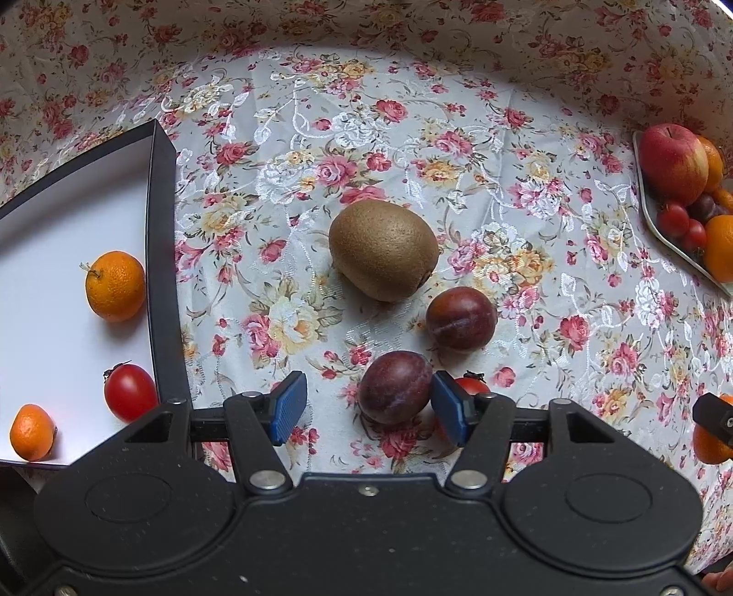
Prompt: Which direction, right or left, is a sideways-moving arm going if it passes over the tomato located at x=131, y=394 before the kiwi?
Response: Right.

Prompt: Using pixel coordinates with the origin at the top-left corner, does the tomato located at x=131, y=394 have a larger x value than the kiwi?
Response: No.

Prompt: Seen through the front of a slide of this image, which side holds the tray located at x=108, y=199, left or right?
Response: Left.

Prompt: If I add a logo on one half, which half makes it overlap the part of the floral cloth located at x=484, y=117, left or right?
Response: Right.

